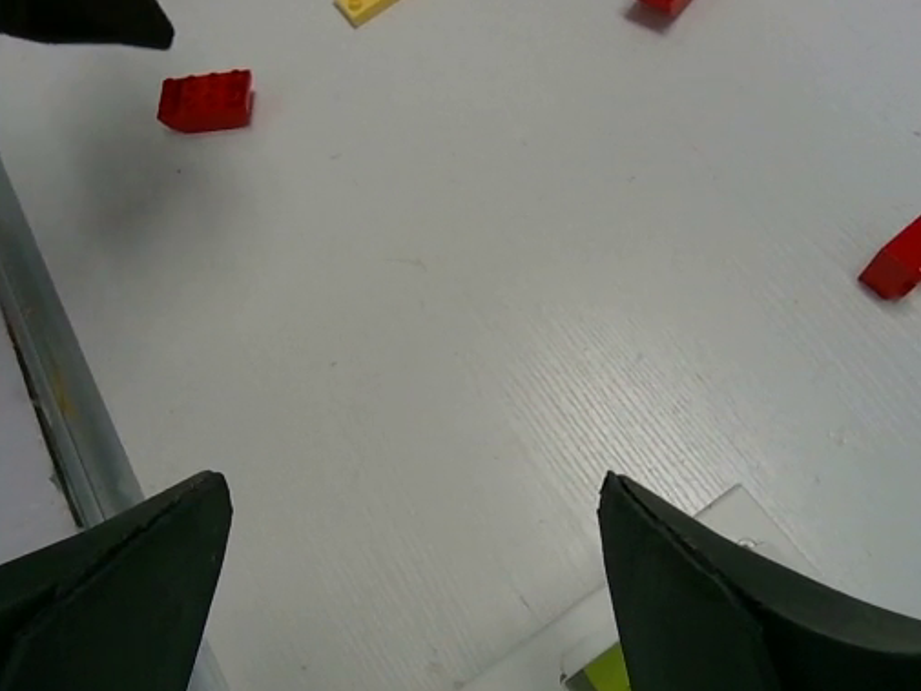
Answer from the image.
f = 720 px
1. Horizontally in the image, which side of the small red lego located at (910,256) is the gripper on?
Left.
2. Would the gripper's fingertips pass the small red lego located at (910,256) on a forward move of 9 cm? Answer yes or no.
No.
